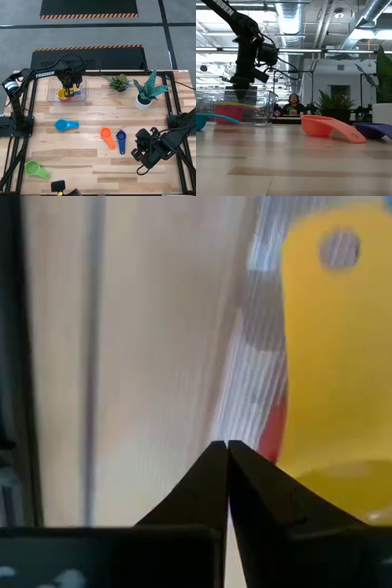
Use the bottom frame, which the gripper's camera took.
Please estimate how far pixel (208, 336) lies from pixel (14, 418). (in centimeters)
11.7 centimeters
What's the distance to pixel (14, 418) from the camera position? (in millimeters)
193 millimeters
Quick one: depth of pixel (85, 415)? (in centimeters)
20.0 centimeters
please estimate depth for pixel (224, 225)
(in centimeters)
14.4 centimeters
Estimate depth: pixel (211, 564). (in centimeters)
3.6 centimeters
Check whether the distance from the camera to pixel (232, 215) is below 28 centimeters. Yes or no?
yes
